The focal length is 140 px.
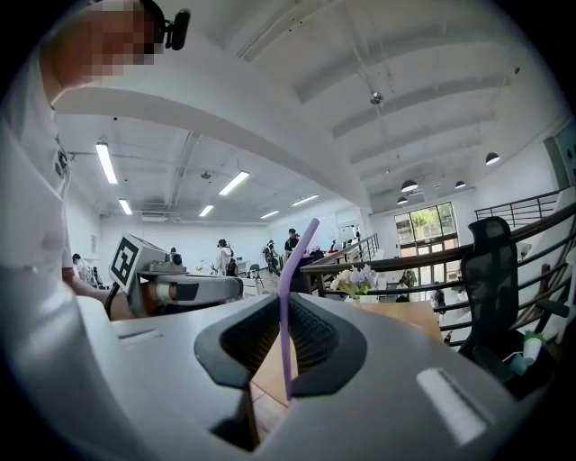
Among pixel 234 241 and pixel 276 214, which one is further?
pixel 276 214

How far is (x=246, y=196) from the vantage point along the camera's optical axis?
579.8 cm

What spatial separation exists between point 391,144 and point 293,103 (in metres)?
3.431

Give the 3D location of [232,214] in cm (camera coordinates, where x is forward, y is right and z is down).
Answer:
(660.5, -279.7, -69.8)

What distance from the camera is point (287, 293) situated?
9.7 cm

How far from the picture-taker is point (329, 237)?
5.772m

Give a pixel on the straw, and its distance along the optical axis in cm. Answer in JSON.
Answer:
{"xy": [286, 306], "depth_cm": 9.6}

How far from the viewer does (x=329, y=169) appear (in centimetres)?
227.3

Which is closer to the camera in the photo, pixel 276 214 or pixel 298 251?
pixel 298 251

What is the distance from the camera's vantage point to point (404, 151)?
3366mm

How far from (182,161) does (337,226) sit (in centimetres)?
577.8

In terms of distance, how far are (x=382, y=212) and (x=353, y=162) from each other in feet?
12.652

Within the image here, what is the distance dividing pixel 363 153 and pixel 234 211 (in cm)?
609.5

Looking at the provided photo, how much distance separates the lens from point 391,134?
2.841 m

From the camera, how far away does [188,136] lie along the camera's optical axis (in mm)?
1885

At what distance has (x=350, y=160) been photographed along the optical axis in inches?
160.02

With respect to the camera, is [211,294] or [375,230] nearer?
[211,294]

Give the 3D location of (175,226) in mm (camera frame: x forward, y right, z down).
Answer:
(4843, -4816, -87)
